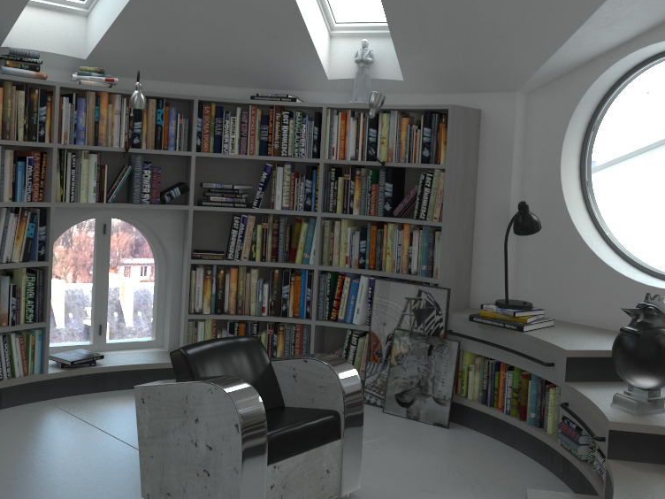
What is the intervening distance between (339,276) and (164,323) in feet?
4.71

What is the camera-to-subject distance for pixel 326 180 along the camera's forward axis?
5.57 metres

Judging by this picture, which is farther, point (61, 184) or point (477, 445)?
point (61, 184)

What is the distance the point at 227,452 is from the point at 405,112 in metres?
2.94

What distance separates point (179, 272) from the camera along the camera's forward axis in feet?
19.4

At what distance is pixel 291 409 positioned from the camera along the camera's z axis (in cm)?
391

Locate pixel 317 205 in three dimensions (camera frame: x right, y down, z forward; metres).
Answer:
(-0.10, -0.31, 5.55)

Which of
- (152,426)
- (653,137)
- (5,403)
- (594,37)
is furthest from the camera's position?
(653,137)

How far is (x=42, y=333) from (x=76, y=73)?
1712mm

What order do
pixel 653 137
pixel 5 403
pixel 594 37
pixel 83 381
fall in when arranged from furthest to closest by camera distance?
pixel 653 137, pixel 83 381, pixel 5 403, pixel 594 37

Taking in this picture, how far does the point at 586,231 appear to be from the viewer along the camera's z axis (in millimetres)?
5038

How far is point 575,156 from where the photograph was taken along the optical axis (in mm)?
5155

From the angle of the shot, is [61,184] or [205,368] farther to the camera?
[61,184]

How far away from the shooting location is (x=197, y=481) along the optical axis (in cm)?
345

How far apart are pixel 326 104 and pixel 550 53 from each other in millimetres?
1613

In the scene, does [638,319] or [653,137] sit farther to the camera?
[653,137]

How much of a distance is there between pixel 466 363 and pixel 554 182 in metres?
1.30

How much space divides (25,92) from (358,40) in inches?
89.7

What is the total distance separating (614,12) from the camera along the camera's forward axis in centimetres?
419

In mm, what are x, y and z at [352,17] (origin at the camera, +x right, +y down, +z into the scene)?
(493, -5764, 19145)

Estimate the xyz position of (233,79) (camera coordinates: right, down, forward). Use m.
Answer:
(-0.74, -1.26, 5.75)

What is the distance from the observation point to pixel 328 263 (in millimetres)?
5647

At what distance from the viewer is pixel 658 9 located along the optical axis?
429cm
